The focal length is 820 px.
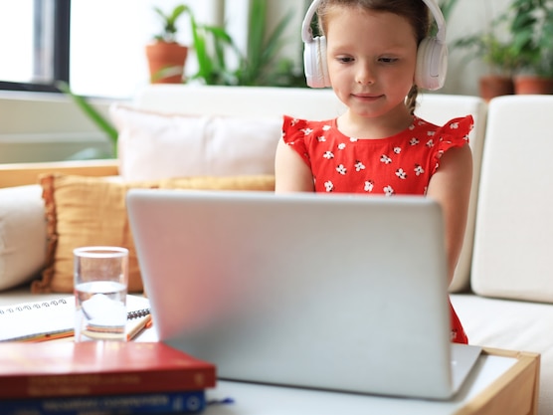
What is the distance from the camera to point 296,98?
2412mm

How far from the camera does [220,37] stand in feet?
10.9

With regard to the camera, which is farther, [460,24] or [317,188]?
[460,24]

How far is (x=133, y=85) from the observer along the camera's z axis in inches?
148

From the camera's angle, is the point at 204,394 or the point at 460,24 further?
the point at 460,24

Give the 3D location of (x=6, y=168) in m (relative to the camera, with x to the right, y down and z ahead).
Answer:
(-0.74, -0.11, 2.26)

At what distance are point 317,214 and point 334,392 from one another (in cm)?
23

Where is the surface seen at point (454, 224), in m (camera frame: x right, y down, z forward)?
(0.27, 0.03, 1.25)

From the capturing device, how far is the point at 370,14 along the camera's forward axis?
1.23 m

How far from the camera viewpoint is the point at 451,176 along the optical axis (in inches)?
51.1

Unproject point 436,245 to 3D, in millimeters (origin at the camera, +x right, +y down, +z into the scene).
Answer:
(151, 36, 777)

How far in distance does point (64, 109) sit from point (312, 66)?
210 cm

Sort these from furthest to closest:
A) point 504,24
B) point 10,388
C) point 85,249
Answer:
point 504,24, point 85,249, point 10,388

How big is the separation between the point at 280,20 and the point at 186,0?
1.58 ft

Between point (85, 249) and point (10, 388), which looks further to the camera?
point (85, 249)

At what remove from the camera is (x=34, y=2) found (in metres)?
3.29

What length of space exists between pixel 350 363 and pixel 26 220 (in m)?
1.33

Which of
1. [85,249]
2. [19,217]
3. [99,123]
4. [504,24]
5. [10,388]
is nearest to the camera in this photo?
[10,388]

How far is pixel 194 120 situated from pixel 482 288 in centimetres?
93

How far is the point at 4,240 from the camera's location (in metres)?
1.97

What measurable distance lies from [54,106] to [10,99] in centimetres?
26

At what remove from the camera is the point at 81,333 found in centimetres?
109

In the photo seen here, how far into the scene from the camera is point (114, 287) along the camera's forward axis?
1087 mm
